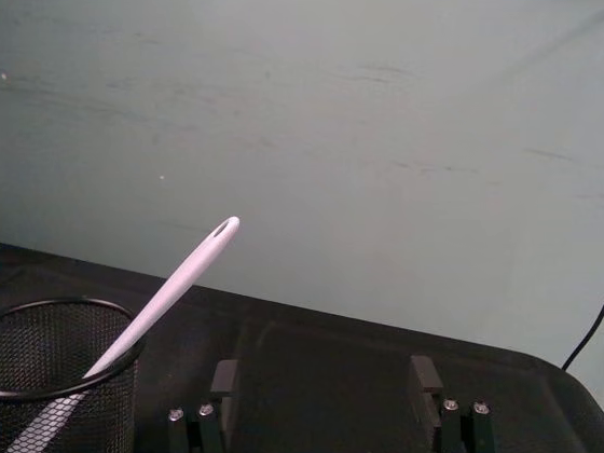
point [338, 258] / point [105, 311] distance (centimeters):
58.9
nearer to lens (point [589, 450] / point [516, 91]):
point [589, 450]
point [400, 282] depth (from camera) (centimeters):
81.8
